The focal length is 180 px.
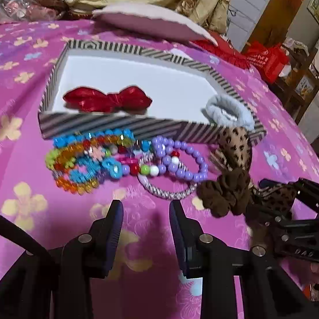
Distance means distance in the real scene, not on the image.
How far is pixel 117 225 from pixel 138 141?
4.37 inches

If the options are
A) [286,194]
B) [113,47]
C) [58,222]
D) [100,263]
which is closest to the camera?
[100,263]

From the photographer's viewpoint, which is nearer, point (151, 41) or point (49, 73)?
point (49, 73)

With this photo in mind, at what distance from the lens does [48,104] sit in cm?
16.1

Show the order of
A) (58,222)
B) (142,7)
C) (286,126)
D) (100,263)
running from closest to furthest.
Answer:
1. (100,263)
2. (58,222)
3. (142,7)
4. (286,126)

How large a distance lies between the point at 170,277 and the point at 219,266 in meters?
0.084

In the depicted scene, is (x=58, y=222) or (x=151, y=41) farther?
(x=151, y=41)

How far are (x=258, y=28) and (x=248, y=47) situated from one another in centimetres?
21.1

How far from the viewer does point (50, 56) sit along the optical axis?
255 mm

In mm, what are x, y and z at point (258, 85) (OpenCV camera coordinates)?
(402, -296, 587)

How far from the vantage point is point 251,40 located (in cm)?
105.3

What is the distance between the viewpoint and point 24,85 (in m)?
0.168

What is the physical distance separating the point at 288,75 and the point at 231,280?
4.875ft

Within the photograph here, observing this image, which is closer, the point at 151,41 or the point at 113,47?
the point at 113,47

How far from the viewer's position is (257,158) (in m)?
0.274

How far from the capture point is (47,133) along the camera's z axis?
0.148 metres

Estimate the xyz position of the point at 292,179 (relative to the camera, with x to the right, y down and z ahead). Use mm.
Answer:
(270, 41, 285)

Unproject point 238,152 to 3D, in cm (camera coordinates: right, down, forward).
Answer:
(9.9, -0.9, 20.9)

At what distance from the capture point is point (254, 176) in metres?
0.240

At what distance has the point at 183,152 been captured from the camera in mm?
213

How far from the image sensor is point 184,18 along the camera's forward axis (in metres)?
0.452

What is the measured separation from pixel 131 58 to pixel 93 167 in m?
0.273

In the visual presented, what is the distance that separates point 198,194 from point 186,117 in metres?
0.126
